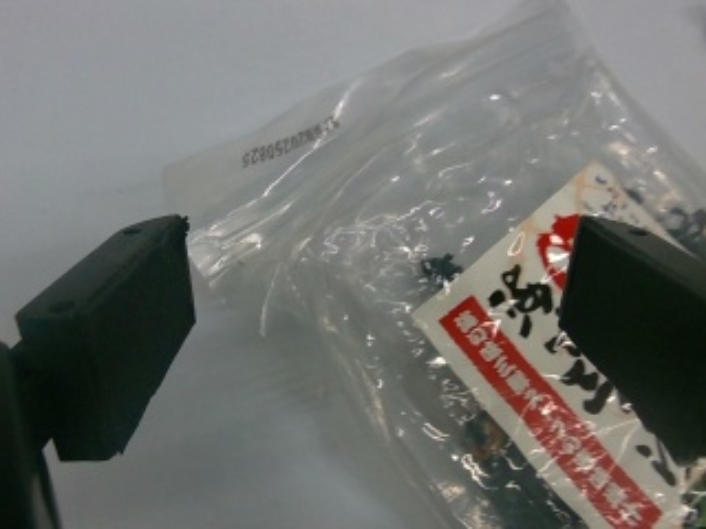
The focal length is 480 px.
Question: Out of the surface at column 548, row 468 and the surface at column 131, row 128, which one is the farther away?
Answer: the surface at column 131, row 128

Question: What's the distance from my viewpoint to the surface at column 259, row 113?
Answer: 16.8cm

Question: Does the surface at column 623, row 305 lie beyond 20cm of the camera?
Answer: no

